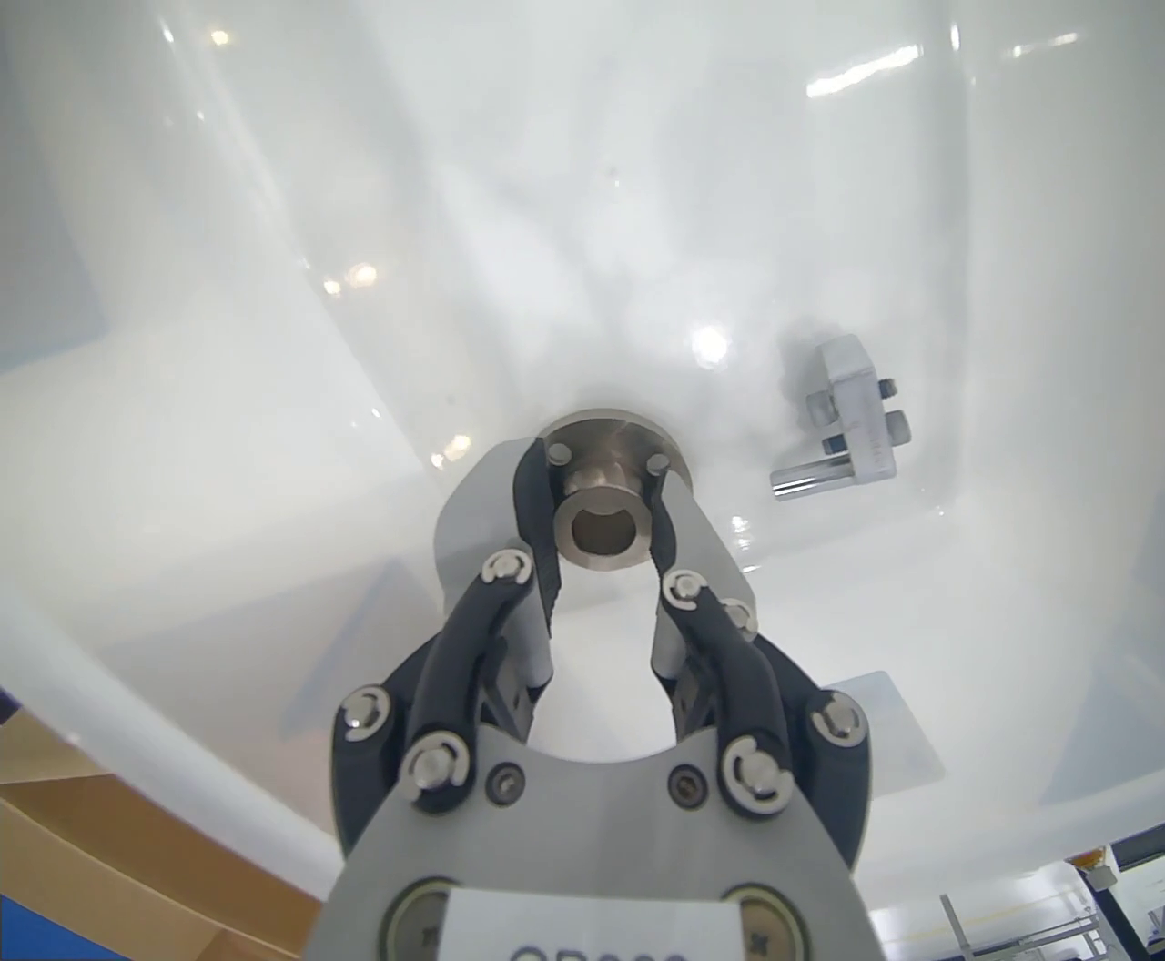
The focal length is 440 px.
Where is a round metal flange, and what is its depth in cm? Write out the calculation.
Location: (604, 455)
Opposite edges: (610, 409), (630, 565)
Span in pixels = sqrt((630 - 610)^2 + (565 - 409)^2) = 157 px
Physical span: about 4.8 cm
Distance from the camera = focal length * physical span / span in pixels = 440 * 4.8 / 157 = 13.5 cm
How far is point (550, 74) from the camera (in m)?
0.095
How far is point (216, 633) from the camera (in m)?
0.189
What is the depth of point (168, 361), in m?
0.130
